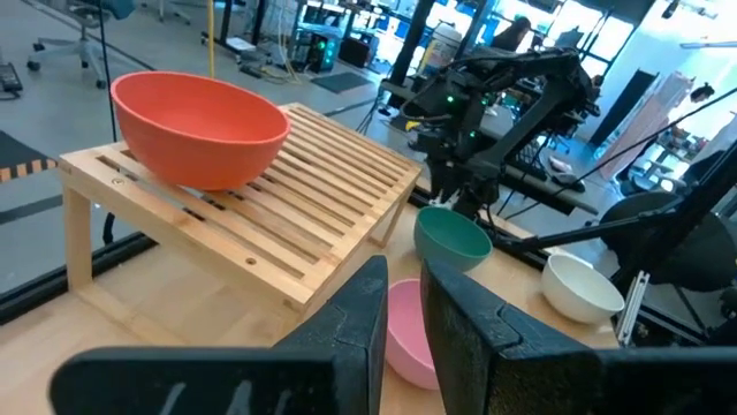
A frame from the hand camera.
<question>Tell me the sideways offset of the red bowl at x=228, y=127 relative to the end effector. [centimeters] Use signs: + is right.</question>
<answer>-16.6</answer>
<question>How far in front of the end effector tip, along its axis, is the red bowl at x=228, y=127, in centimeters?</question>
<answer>31.3</answer>
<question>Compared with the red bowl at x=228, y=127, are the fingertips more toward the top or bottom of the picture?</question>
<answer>bottom</answer>
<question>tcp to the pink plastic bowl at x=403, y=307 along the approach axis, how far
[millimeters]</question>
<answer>334</answer>
